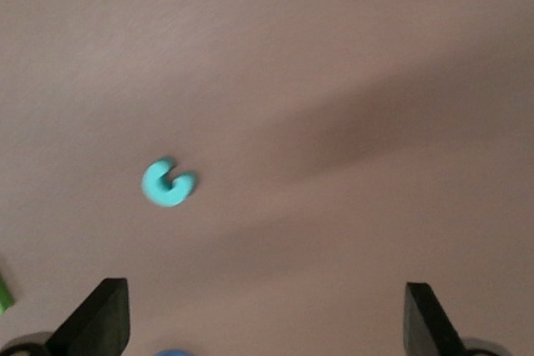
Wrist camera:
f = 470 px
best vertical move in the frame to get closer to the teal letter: up
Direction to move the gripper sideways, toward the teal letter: left.
